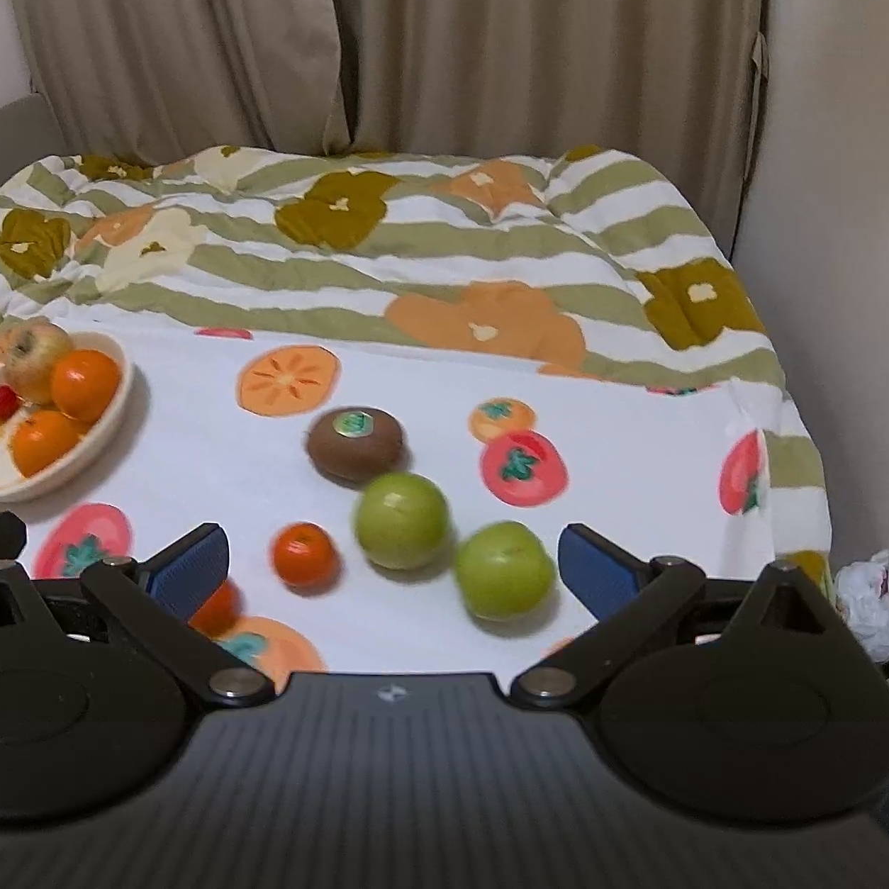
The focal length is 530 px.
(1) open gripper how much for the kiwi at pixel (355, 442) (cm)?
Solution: 6.4 cm
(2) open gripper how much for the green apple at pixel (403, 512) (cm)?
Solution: 5.1 cm
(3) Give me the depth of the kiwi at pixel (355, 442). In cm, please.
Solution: 32.2 cm
